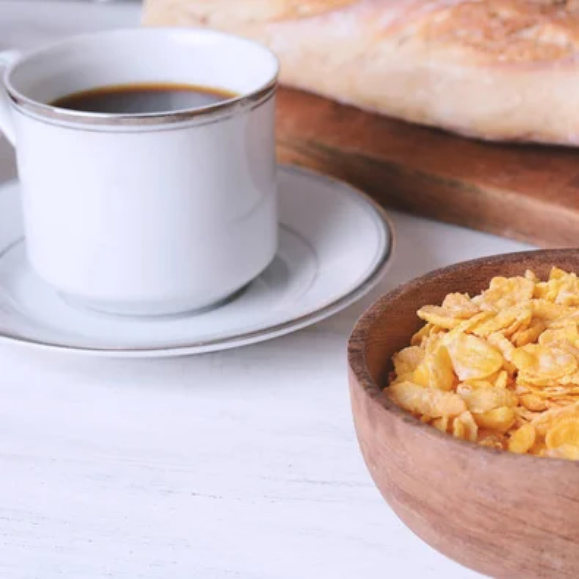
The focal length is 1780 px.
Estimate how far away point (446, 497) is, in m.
0.45
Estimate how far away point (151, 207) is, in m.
0.56
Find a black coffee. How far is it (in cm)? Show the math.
Position in the image: (142, 98)
Edge pixels: (52, 103), (235, 96)
Apparent size = √((235 − 52)² + (103 − 96)²) = 183 px
Physical size ≈ 6.3 cm
Depth = focal length × physical size ÷ apparent size = 1780 × 6.3 ÷ 183 = 61.3 cm
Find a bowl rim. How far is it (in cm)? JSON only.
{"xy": [506, 455], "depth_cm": 43.7}
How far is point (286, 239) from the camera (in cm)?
65.2
